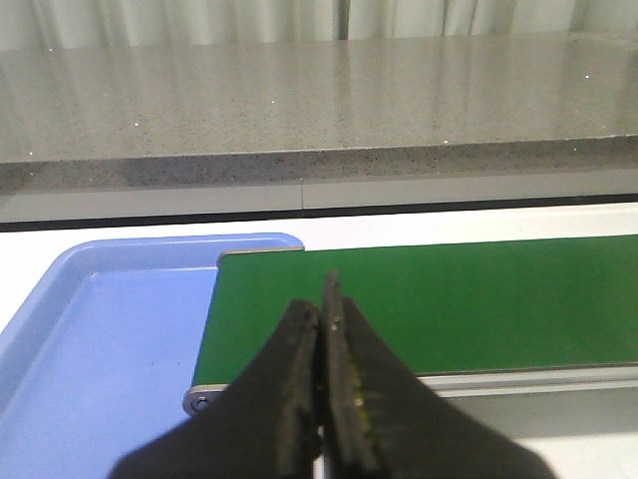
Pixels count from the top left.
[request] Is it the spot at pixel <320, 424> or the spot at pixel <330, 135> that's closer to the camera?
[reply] spot at pixel <320, 424>
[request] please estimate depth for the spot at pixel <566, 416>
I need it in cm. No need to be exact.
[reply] 37
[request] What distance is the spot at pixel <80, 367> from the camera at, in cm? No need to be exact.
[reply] 42
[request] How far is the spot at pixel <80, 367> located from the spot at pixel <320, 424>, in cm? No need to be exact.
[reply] 40
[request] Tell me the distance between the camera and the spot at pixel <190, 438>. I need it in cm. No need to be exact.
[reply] 7
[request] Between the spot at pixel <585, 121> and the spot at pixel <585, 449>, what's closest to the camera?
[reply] spot at pixel <585, 449>
